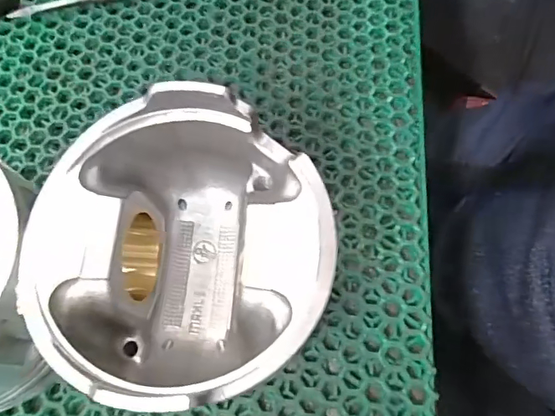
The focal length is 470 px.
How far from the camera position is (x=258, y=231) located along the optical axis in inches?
6.82

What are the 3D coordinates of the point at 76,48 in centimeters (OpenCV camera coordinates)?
(-13.3, -10.6, 30.8)

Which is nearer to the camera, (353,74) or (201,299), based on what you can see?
(201,299)

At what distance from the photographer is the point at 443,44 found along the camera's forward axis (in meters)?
0.763

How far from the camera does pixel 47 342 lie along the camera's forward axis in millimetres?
151

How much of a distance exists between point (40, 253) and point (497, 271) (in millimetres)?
312

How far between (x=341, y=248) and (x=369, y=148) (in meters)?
0.065

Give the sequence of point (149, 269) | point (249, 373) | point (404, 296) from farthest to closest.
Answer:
point (404, 296), point (149, 269), point (249, 373)

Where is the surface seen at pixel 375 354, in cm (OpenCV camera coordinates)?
(4.9, 7.4, 23.6)

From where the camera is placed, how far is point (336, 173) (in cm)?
27.4

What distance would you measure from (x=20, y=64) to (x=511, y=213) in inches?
14.01

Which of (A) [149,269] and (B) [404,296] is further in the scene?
(B) [404,296]

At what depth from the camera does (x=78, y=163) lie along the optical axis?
178 mm

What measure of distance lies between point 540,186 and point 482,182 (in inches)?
2.77

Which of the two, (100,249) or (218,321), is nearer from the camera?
(100,249)

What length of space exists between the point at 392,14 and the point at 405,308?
19.5cm

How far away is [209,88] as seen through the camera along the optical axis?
0.573 feet

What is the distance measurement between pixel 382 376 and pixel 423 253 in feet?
0.227

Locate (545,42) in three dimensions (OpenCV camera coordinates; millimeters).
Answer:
(392, -242, 690)

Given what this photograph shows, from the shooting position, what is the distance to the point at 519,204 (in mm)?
337

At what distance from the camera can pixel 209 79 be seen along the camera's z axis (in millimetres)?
300

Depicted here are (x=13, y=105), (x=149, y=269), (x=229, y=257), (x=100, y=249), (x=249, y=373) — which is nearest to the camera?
(x=249, y=373)

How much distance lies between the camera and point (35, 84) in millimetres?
298
